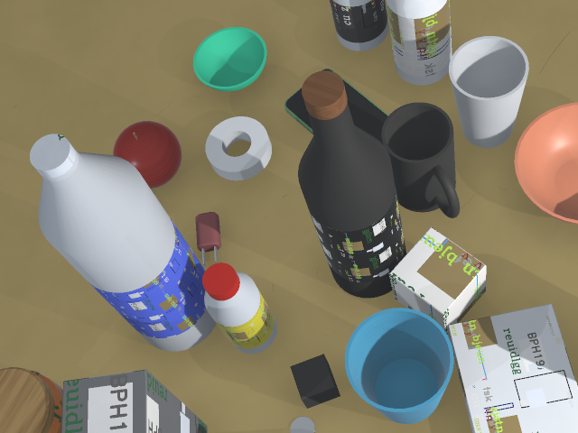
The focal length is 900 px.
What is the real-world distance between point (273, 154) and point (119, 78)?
22.1 centimetres

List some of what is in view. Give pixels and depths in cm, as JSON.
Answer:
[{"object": "cup", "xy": [488, 78], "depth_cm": 90.7}]

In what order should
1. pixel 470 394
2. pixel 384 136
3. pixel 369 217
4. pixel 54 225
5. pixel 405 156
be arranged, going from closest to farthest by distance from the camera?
pixel 54 225, pixel 369 217, pixel 470 394, pixel 384 136, pixel 405 156

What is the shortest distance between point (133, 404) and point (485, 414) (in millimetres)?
303

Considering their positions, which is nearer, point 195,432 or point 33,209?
point 195,432

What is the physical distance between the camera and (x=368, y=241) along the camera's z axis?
76.5 cm

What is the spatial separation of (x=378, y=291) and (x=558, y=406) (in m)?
0.19

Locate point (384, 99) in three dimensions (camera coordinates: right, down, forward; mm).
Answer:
(103, -126, 974)

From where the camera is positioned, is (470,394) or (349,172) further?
(470,394)

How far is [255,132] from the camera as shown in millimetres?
963

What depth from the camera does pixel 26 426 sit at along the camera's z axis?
0.72 m

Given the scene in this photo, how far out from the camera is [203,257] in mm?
915

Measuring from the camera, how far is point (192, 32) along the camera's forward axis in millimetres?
1066

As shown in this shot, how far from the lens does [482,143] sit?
0.92 meters

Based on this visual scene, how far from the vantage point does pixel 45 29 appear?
1111 millimetres

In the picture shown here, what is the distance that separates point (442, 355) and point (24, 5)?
27.69 inches

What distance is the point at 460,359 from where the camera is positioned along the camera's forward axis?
0.80 metres

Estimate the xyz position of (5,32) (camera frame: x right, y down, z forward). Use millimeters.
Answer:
(-351, -229, 1122)
